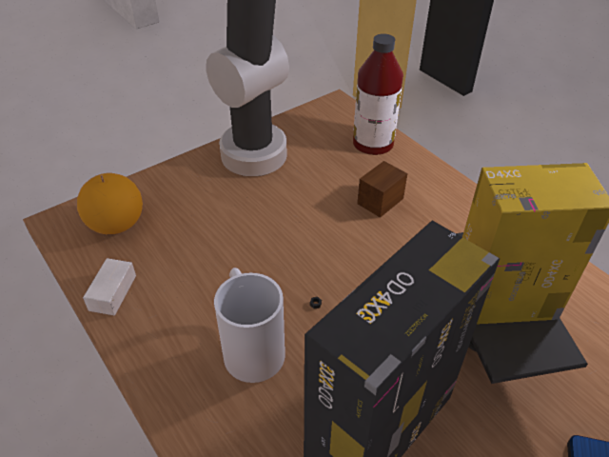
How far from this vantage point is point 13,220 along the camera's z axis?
1877 millimetres

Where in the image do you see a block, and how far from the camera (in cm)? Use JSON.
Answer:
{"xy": [382, 188], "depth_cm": 78.4}

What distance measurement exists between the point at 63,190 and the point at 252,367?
1587 mm

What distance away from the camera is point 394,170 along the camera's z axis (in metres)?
0.81

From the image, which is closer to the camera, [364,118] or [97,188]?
[97,188]

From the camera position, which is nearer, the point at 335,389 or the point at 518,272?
the point at 335,389

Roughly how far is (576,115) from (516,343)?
199.6 centimetres

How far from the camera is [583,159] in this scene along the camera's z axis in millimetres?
2108

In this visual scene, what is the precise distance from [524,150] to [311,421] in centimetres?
188.8

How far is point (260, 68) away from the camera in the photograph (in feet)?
2.52

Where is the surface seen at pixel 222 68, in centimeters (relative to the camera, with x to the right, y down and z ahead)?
(-10.8, -21.0, 76.7)

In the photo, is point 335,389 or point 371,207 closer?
point 335,389

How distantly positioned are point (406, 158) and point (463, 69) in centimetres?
159.1

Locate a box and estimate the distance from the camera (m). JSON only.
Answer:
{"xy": [109, 287], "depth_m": 0.690}

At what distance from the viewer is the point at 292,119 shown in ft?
3.21

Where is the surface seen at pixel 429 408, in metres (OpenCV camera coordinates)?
(0.119, 0.172, 0.559)

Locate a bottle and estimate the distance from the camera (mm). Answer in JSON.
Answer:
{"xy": [378, 98], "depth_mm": 840}

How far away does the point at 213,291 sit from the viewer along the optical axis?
719 millimetres

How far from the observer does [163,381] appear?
0.63 meters

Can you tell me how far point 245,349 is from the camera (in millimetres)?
587
